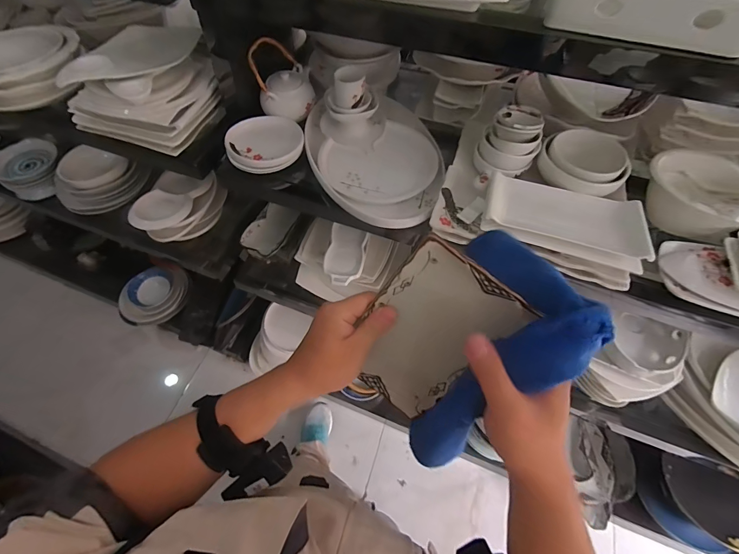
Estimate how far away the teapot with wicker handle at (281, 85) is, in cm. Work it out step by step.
Opposite edges: (268, 37), (296, 122)
Actual size ≈ 21.2 cm
Size in pixels = √((296 - 268)² + (122 - 37)²) = 89 px
Focal length ≈ 360 px
Distance = focal length × actual size / size in pixels = 360 × 21.2 / 89 = 85.8 cm
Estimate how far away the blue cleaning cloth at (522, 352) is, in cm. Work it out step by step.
Opposite edges: (556, 269), (414, 456)
Actual size ≈ 22.9 cm
Size in pixels = √((556 - 414)² + (456 - 269)²) = 235 px
Distance = focal length × actual size / size in pixels = 360 × 22.9 / 235 = 35.1 cm
